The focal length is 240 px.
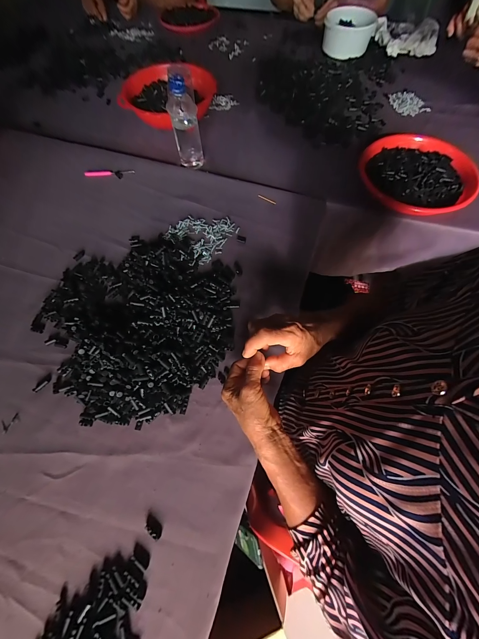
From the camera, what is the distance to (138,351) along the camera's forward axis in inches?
14.81

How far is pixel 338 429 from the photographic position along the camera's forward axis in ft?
0.831

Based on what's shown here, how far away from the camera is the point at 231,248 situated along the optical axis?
509mm

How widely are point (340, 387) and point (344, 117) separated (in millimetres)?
793

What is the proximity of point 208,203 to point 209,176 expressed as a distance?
0.086m

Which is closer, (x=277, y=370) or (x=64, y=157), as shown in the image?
(x=277, y=370)

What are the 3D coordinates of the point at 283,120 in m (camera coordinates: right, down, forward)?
(0.130, -0.584, 0.718)

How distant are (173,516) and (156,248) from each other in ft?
1.440

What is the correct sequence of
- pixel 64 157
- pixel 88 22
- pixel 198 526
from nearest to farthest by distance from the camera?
1. pixel 198 526
2. pixel 64 157
3. pixel 88 22

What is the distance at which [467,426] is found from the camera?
0.158 metres

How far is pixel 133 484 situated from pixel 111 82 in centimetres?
116.4

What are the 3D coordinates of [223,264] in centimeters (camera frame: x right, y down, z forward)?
(-3.2, -10.9, 49.1)

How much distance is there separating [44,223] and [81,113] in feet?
1.650

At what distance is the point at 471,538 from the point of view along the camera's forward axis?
141mm

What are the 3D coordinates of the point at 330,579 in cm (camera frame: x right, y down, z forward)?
(9.5, 27.0, 25.3)

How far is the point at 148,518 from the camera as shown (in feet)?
1.088

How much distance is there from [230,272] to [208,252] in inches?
2.81

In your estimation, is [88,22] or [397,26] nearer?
[397,26]

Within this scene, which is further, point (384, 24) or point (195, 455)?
point (384, 24)

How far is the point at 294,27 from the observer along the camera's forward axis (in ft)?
3.062

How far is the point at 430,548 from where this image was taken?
15.8 centimetres

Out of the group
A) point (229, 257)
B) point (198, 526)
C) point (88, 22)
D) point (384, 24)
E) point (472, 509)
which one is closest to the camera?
point (472, 509)

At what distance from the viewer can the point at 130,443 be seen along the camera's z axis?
369 millimetres
